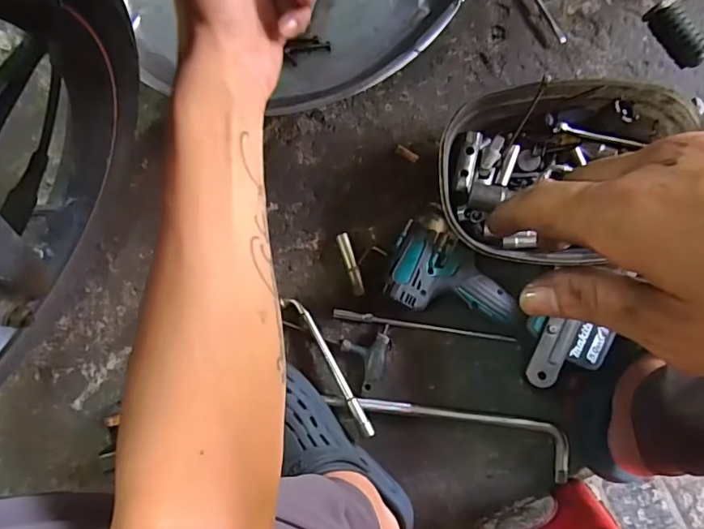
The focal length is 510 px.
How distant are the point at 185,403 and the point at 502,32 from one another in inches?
22.45

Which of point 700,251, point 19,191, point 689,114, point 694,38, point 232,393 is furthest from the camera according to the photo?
point 689,114

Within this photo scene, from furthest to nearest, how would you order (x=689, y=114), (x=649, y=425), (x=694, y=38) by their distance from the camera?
(x=689, y=114) → (x=649, y=425) → (x=694, y=38)

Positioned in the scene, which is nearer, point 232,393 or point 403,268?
point 232,393

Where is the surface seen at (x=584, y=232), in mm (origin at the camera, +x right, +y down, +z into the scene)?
(83, -11, 181)

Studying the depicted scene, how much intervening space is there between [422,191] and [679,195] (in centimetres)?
46.4

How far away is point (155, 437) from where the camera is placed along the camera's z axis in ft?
0.806

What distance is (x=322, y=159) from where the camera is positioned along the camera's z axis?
631 mm

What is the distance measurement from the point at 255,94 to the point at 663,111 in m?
0.460

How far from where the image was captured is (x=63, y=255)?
23.22 inches

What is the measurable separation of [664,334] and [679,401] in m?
0.323

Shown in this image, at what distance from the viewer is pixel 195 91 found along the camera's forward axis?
10.54 inches

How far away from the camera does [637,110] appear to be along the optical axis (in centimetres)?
54.9

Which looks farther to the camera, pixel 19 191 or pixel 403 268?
pixel 403 268

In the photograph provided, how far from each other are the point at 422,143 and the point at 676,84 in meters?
0.305

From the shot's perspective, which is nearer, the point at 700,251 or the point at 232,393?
the point at 700,251

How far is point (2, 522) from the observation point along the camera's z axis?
10.43 inches

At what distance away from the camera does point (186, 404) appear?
0.825 ft

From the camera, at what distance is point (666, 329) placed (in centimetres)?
16.6

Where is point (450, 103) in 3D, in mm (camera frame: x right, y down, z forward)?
(120, -195, 617)

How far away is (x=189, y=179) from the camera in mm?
268

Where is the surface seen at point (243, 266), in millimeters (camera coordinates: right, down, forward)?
(-59, 1, 277)

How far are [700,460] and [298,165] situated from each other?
0.502 meters
